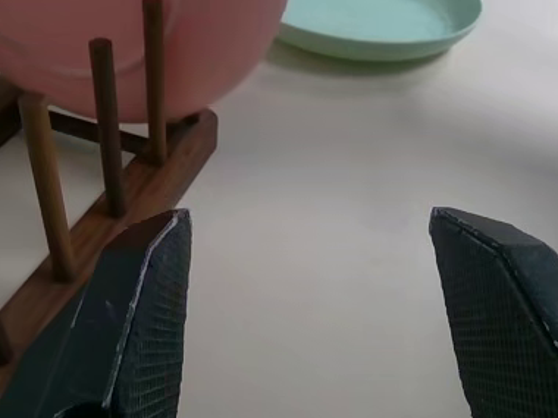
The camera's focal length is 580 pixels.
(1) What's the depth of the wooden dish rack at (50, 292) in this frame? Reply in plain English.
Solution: Measured from the camera, the wooden dish rack at (50, 292) is 208 millimeters away.
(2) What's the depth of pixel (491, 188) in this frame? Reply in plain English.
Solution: Measured from the camera, pixel (491, 188) is 307 millimeters away.
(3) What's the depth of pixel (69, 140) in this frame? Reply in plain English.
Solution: Measured from the camera, pixel (69, 140) is 295 millimeters away.
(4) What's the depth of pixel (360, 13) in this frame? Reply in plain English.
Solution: Measured from the camera, pixel (360, 13) is 447 millimeters away.
